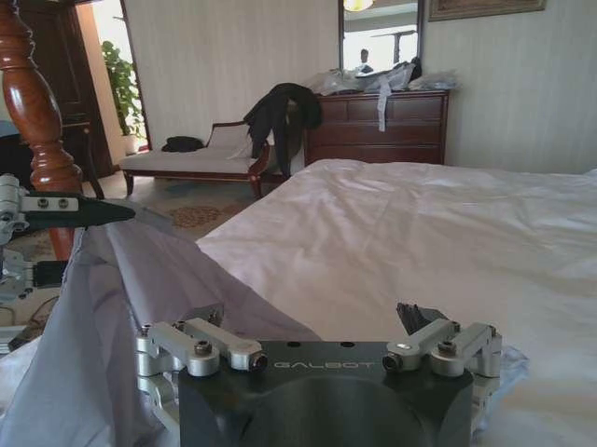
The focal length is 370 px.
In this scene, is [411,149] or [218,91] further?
[218,91]

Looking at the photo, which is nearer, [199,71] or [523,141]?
[523,141]

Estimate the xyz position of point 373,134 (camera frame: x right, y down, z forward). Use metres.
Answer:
(0.649, -0.749, 2.979)

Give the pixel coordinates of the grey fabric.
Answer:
(121, 307)

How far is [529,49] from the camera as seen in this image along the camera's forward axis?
9.207ft

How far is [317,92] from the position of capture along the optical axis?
3097mm

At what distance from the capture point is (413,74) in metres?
2.961

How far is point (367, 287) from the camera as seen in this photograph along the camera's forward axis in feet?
2.093

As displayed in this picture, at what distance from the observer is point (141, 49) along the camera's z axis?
407.2 cm

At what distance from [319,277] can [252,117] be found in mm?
2660

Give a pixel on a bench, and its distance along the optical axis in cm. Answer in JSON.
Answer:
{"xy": [191, 160], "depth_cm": 346.4}

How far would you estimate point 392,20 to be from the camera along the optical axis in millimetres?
3032

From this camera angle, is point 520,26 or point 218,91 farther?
point 218,91

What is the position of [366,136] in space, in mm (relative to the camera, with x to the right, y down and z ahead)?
(593, -740, 3004)

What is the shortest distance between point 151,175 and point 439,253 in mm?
3477

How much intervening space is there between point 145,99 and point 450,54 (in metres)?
3.306

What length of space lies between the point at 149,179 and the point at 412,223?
420.4cm

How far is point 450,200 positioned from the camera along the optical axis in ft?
3.539

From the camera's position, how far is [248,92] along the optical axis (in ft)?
12.377
